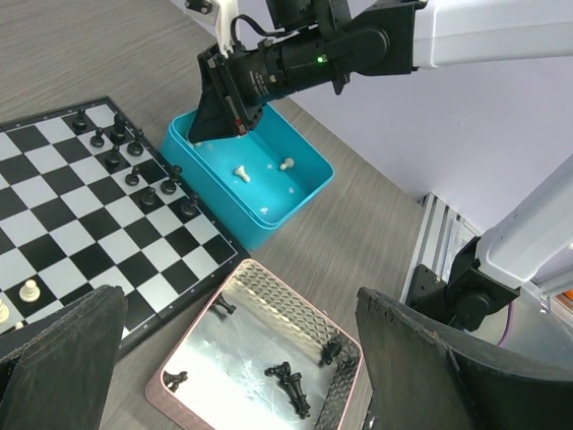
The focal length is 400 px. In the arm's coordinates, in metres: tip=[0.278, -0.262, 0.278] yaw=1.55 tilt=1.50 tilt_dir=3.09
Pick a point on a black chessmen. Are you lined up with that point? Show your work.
Black chessmen: pixel (98, 139)
Spot straight below the gripper: (120, 427)
Gap right in the image ≈ -0.083 m
Gap up in the image ≈ 0.299 m
Image right, in the arm's axes = (cos(yaw), sin(yaw)) = (cos(1.55), sin(1.55)) = (0.021, 1.000)
Image up, in the arm's axes = (-sin(yaw), cos(yaw)) = (-1.000, 0.021)
Move = gap right × image right + gap up × image up = -0.083 × (0.021, 1.000) + 0.299 × (-1.000, 0.021) = (-0.301, -0.077) m
Target = tip + move = (0.278, -0.262) + (-0.301, -0.077) = (-0.023, -0.339) m
Length of the move = √((-0.301)² + (-0.077)²) = 0.311 m
Lined up (within 0.02 m)? 0.311 ≥ 0.02, so no
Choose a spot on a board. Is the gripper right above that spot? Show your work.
Board: pixel (46, 213)
Spot straight below the gripper: (120, 427)
Gap right in the image ≈ -0.109 m
Gap up in the image ≈ 0.185 m
Image right, in the arm's axes = (cos(yaw), sin(yaw)) = (cos(1.55), sin(1.55)) = (0.021, 1.000)
Image up, in the arm's axes = (-sin(yaw), cos(yaw)) = (-1.000, 0.021)
Move = gap right × image right + gap up × image up = -0.109 × (0.021, 1.000) + 0.185 × (-1.000, 0.021) = (-0.187, -0.105) m
Target = tip + move = (0.278, -0.262) + (-0.187, -0.105) = (0.091, -0.367) m
Length of the move = √((-0.187)² + (-0.105)²) = 0.214 m
Lined up (within 0.02 m)? 0.214 ≥ 0.02, so no
